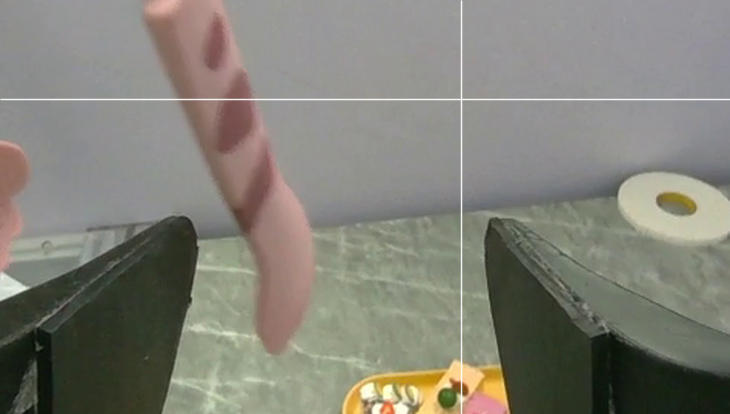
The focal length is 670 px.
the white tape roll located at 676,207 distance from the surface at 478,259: 24 centimetres
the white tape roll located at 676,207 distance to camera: 74 centimetres
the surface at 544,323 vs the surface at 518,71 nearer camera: The surface at 544,323
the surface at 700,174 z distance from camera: 80 centimetres
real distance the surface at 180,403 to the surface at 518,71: 45 centimetres
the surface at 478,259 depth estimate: 69 centimetres
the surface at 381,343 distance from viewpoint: 60 centimetres
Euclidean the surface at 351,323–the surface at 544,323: 53 centimetres
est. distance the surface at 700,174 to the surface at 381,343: 47 centimetres
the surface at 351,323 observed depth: 62 centimetres
